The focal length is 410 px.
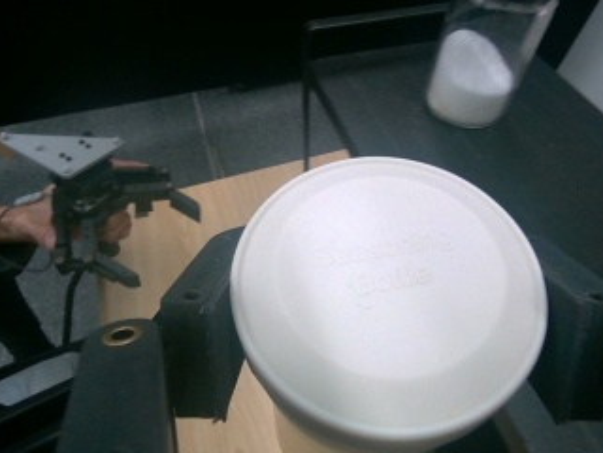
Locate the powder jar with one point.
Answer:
(479, 65)

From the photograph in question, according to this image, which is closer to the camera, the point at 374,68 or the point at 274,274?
the point at 274,274

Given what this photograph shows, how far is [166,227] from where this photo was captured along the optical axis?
0.727 m

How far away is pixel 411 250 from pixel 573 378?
0.039m

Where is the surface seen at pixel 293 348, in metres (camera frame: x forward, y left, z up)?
(0.079, 0.001, -0.023)

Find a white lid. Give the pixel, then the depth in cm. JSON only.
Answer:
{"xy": [389, 291], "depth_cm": 8.4}

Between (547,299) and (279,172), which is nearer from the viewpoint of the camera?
(547,299)

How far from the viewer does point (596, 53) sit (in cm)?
125.8

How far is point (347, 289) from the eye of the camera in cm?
8.5

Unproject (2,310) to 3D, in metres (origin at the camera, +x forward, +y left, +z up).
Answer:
(0.625, 0.428, -0.121)

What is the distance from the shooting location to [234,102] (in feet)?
5.903

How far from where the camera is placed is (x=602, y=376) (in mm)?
72

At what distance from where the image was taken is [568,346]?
0.074m

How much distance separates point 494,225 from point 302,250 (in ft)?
0.146

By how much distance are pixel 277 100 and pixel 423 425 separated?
183.6 cm

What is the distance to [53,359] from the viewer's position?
2.031 feet

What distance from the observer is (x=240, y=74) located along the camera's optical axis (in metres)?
1.032

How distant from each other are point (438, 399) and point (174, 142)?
1698mm

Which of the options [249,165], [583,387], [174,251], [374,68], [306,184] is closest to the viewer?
[583,387]
